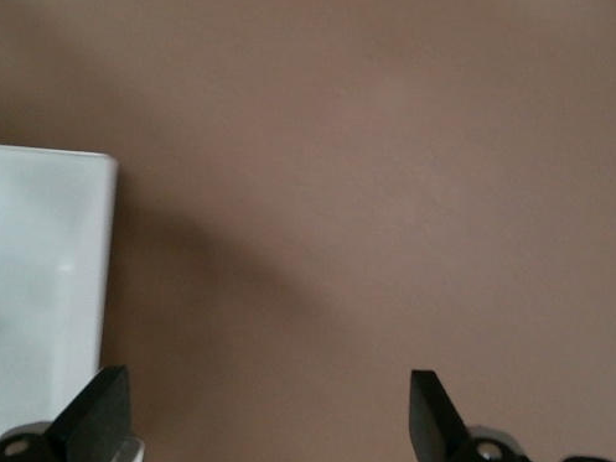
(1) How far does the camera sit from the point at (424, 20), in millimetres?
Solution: Around 382 millimetres.
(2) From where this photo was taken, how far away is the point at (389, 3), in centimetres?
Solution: Around 38.1 centimetres.
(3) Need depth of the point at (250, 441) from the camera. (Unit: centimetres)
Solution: Around 40.8 centimetres.
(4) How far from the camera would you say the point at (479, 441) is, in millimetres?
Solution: Around 111 millimetres.
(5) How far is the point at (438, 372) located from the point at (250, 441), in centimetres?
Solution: Around 16.7 centimetres.
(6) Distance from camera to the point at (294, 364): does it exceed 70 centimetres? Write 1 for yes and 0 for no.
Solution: 0
